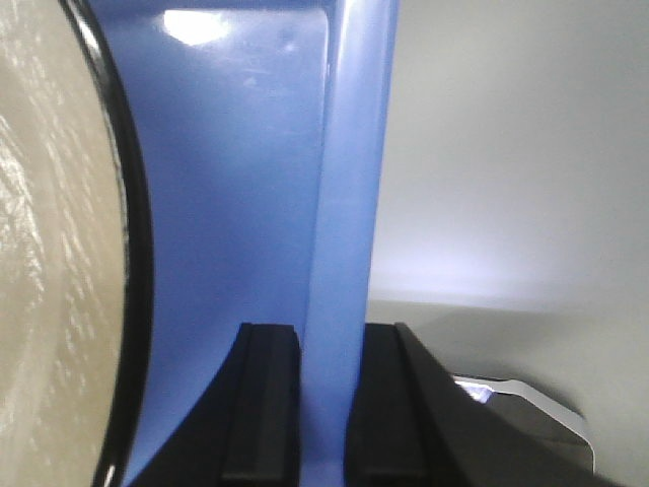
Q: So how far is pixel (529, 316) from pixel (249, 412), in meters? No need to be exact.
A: 1.03
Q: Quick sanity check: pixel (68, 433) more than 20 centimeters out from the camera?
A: No.
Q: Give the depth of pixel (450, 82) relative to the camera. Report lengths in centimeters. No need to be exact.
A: 103
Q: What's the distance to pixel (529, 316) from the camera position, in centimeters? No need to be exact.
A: 101
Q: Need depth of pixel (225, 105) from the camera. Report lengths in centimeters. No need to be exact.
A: 16
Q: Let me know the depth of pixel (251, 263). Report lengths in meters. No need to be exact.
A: 0.17
